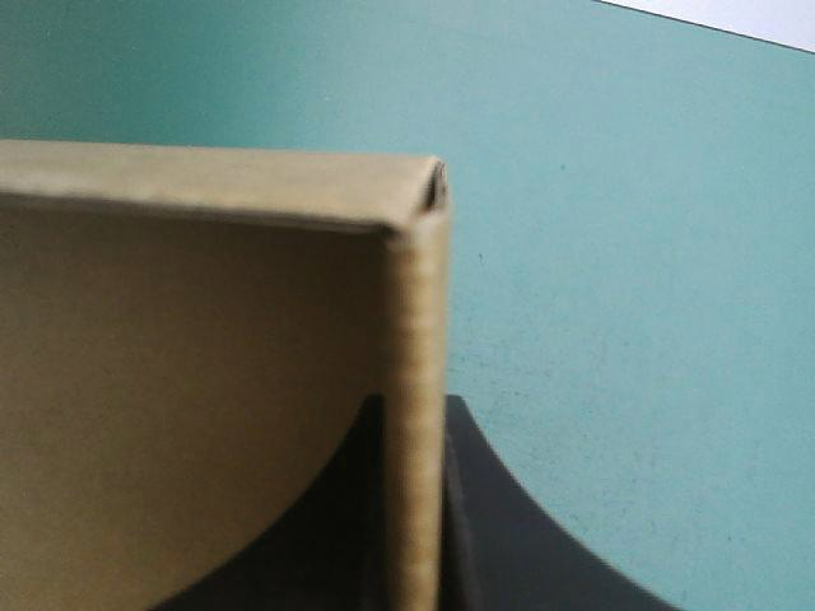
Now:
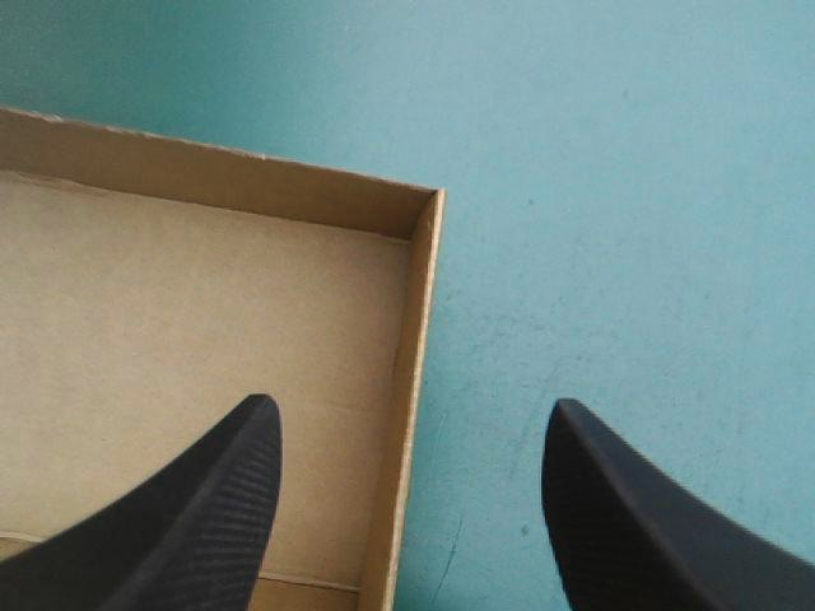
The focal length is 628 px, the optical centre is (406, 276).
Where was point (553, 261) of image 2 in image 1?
[497, 308]
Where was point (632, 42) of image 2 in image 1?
[569, 128]
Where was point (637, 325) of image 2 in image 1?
[567, 366]
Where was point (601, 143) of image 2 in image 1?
[541, 210]
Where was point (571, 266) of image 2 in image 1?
[512, 313]
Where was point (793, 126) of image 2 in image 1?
[703, 204]
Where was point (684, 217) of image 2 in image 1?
[609, 275]
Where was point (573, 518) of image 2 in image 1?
on the gripper
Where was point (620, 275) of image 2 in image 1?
[554, 323]
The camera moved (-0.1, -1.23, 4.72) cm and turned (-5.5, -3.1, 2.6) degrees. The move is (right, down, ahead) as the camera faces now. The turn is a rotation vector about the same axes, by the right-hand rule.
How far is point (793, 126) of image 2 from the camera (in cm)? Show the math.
In image 1: (703, 204)
Lens distortion: small
Without the rotation = (703, 204) rotated by (5.5, 3.1, -2.6) degrees = (746, 124)
Shift in x = 746 - 793 = -47 px
Pixels from centre = 746 - 406 = 340 px
Depth = (focal length * move right - pixels from centre * move ahead) / shift = (628 * (-0.1) - 340 * 4.72) / (-47) = (-62.8 - 1604.8) / (-47) = -1667.6 / (-47) = 35.5 cm
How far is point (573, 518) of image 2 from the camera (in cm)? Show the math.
In image 1: it moves with the camera, so can't triangulate
Depth by eye ≈ 10.3 cm
